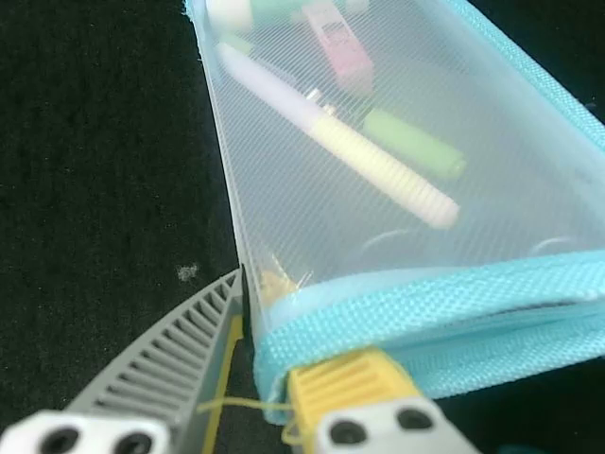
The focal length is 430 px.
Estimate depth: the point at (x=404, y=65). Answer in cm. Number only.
20.5
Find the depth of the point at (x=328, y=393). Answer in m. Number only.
0.085
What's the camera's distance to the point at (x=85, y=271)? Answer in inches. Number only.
9.1
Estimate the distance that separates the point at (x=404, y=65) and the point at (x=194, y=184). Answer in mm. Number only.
122
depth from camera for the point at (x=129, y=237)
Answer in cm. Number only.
23.1
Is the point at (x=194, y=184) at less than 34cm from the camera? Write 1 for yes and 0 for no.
1
